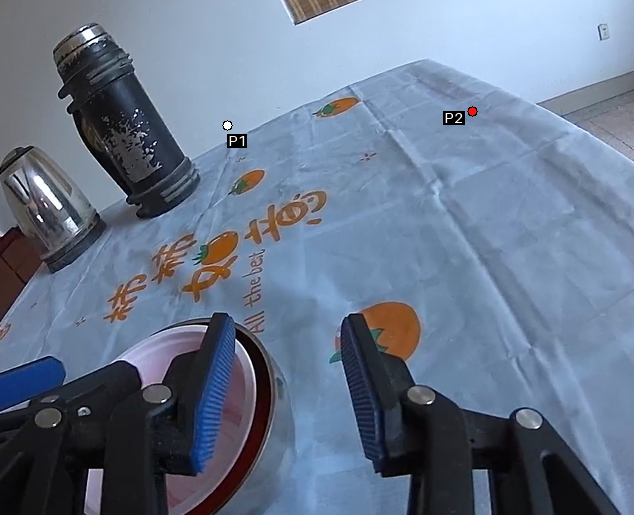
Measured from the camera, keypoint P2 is 38.7 cm away.
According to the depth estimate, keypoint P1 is 176.4 cm from the camera.
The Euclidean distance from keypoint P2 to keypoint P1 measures 159.9 cm.
